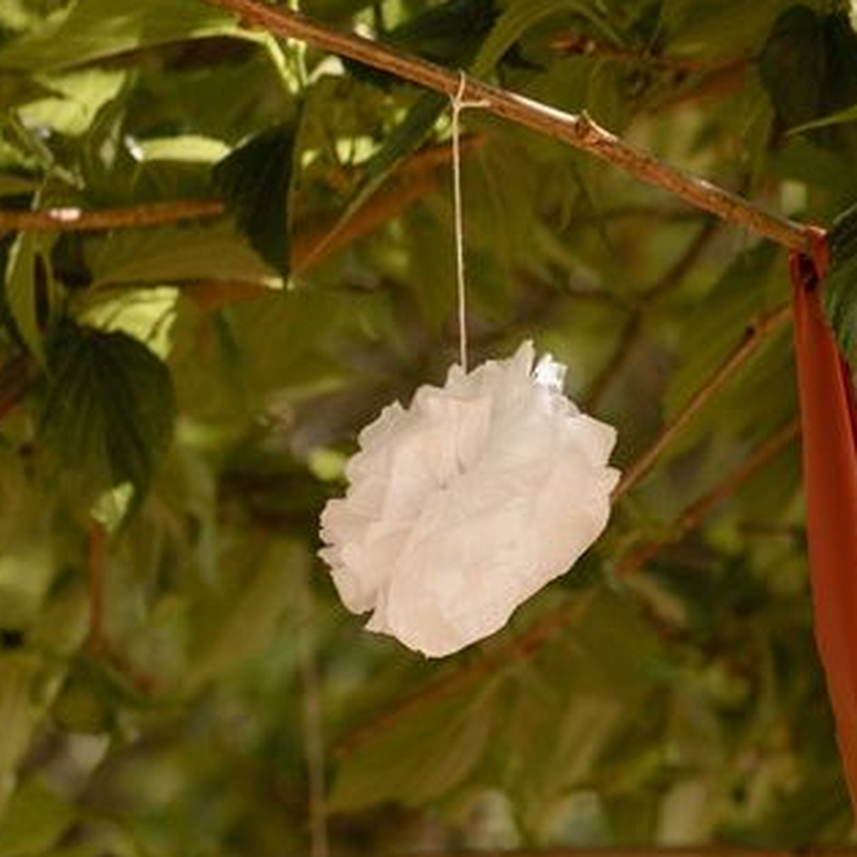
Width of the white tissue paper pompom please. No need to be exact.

0.1m

